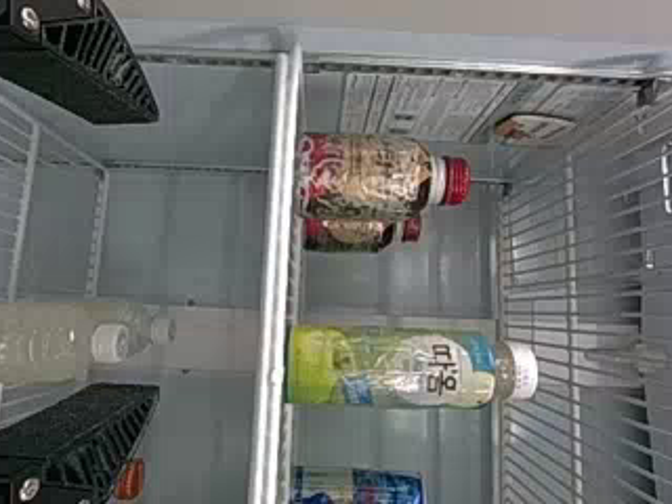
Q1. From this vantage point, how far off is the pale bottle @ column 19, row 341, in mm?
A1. 330 millimetres

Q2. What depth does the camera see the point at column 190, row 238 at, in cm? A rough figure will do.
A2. 64 centimetres

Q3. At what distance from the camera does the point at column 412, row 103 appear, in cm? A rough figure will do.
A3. 42 centimetres

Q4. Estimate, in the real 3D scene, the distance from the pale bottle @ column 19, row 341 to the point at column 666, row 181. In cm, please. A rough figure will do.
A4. 49 centimetres

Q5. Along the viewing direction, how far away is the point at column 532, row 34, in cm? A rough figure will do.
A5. 31 centimetres

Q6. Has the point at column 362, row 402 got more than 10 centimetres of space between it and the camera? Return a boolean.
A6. True

